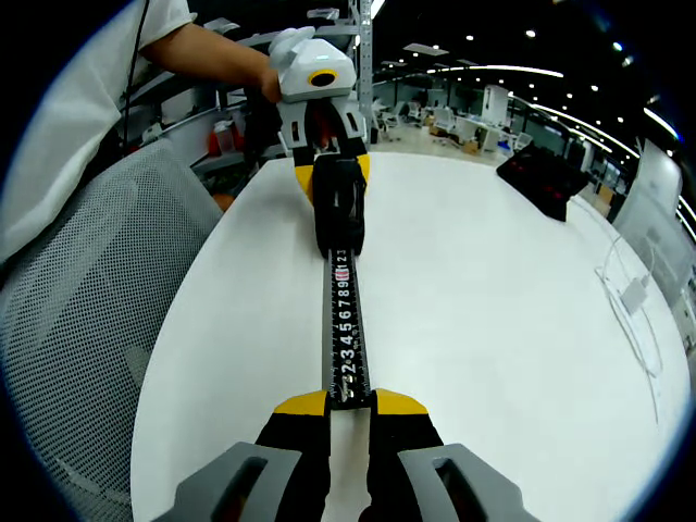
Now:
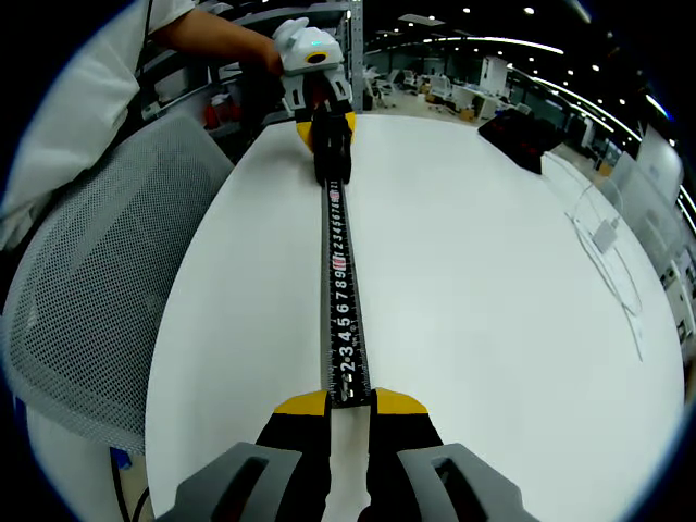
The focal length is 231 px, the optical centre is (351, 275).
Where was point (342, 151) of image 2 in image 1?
[352, 213]
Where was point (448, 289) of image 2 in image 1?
[482, 422]
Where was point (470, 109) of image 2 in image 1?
[473, 141]
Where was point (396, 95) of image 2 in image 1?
[400, 127]
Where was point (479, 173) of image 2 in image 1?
[508, 232]
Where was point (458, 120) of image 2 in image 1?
[462, 153]
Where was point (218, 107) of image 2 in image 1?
[220, 134]
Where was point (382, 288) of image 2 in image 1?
hidden
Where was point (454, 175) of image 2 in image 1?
[483, 239]
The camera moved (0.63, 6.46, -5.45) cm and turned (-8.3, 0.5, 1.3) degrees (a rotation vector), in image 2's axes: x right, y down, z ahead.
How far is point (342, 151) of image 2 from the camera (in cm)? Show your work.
Match in image 1: (352, 213)
Lens distortion: too large to triangulate
Estimated depth ≈ 23.7 cm
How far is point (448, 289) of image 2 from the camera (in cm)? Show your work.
Match in image 1: (482, 422)
Lens distortion: too large to triangulate
Estimated depth ≈ 17.7 cm
